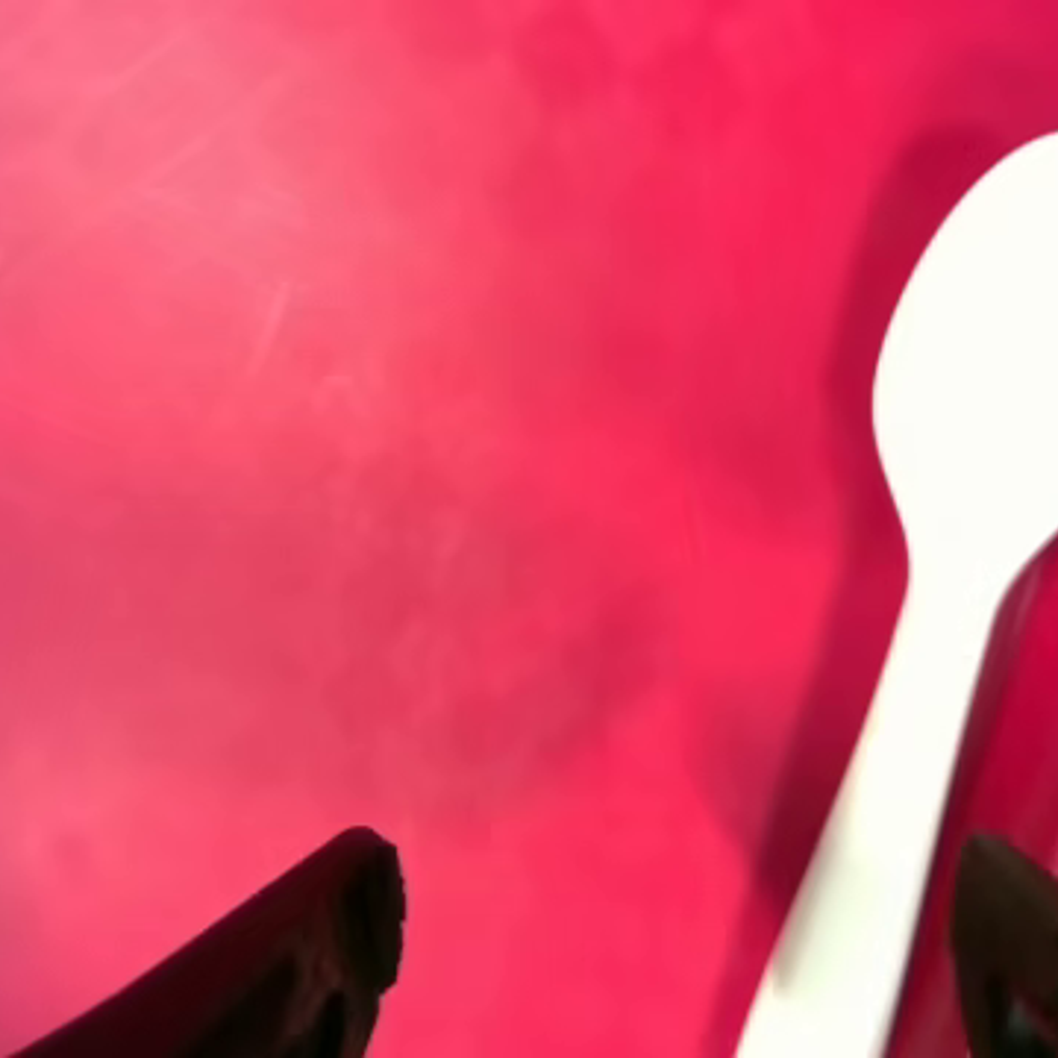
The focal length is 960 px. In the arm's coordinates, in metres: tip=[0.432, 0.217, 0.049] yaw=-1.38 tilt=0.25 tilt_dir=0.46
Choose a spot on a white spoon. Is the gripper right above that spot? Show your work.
White spoon: at (1021, 327)
Where the gripper would land: (694, 684)
Offset right in the image: about 0.043 m
Offset up in the image: about 0.055 m
Image right, in the arm's axes = (cos(yaw), sin(yaw)) = (cos(-1.38), sin(-1.38)) = (0.190, -0.982)
Image up, in the arm's axes = (-sin(yaw), cos(yaw)) = (0.982, 0.190)
Move = offset right * image right + offset up * image up = 0.043 * (0.190, -0.982) + 0.055 * (0.982, 0.190) = (0.062, -0.032) m
Goal = tip + move = (0.432, 0.217) + (0.062, -0.032) = (0.494, 0.185) m
Length of the move = sqrt(0.062^2 + (-0.032)^2) = 0.070 m
Lined up (within 0.02 m)? 0.070 >= 0.02, so no
